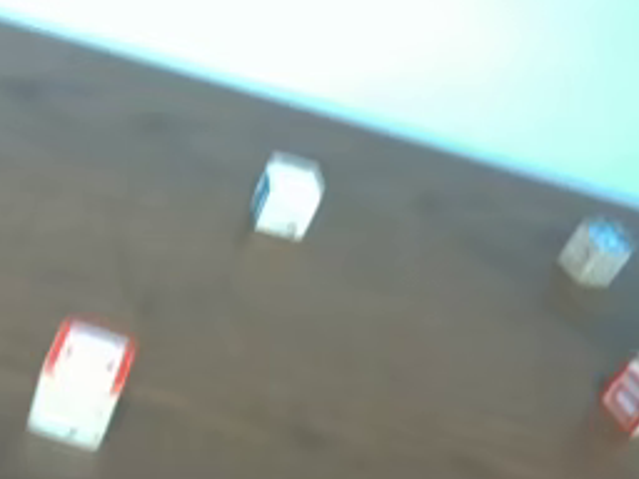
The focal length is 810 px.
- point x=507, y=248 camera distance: 59 centimetres
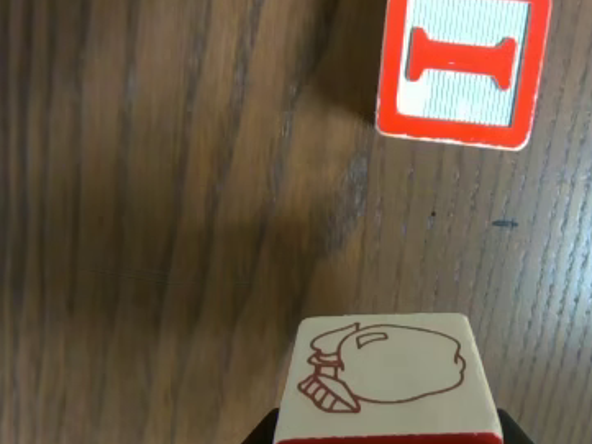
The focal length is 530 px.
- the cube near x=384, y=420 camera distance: 7 centimetres
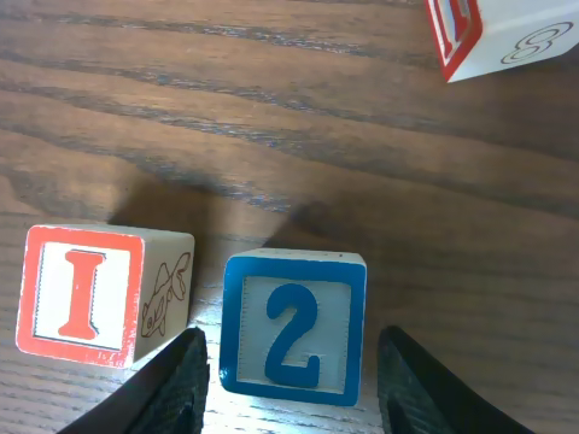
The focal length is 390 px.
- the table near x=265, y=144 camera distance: 11 centimetres
